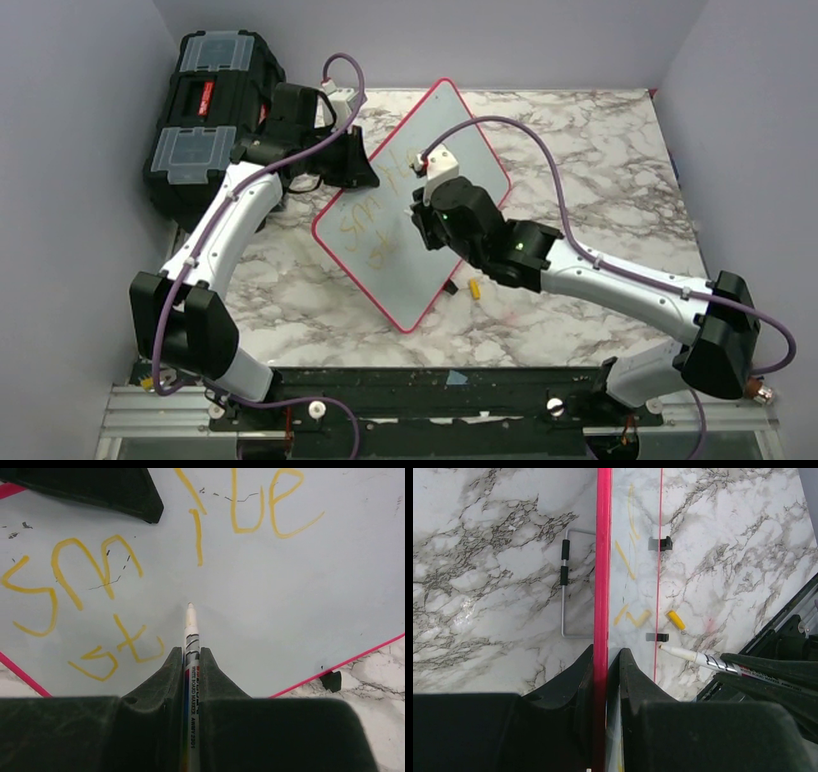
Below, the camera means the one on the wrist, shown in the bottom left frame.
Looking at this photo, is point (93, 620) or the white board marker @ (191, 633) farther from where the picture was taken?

Point (93, 620).

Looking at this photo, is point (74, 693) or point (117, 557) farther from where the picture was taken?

Point (74, 693).

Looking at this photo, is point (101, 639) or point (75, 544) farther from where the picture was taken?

Point (101, 639).

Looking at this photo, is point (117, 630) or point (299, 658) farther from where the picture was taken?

Point (299, 658).

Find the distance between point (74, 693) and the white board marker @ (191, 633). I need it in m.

0.14 meters.

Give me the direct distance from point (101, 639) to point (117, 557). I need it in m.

0.07 meters.

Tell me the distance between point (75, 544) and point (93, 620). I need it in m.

0.06 meters.

